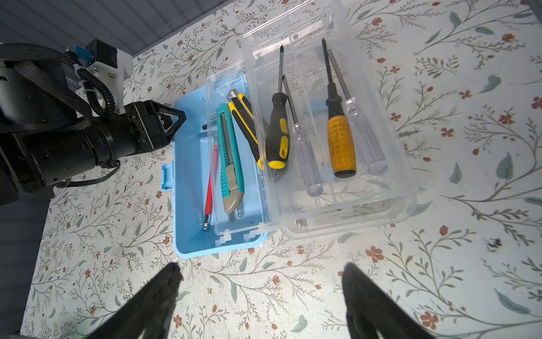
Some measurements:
closer one? point (254, 195) / point (37, 168)
A: point (37, 168) B: point (254, 195)
=> A
closer one? point (194, 97) / the teal utility knife near (230, 164)
A: the teal utility knife near (230, 164) B: point (194, 97)
=> A
closer one? point (307, 141) / point (223, 145)
A: point (307, 141) B: point (223, 145)
=> A
closer one? point (93, 305) / point (485, 297)
A: point (485, 297) B: point (93, 305)
=> A
How far are the teal utility knife near (230, 164) and point (307, 141) from each other?
A: 2.3 inches B: 4.5 inches C: 8.9 inches
=> B
If you measured straight from point (194, 97) to point (223, 145) with a ruler, what would you get?
A: 4.1 inches B: 5.8 inches
=> B
